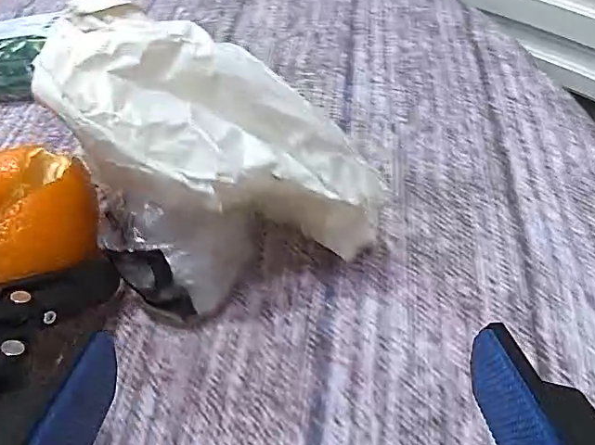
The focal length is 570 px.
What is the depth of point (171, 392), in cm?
18.8
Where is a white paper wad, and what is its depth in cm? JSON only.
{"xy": [178, 118], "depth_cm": 16.2}
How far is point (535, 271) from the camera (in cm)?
20.3
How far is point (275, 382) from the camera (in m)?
0.187
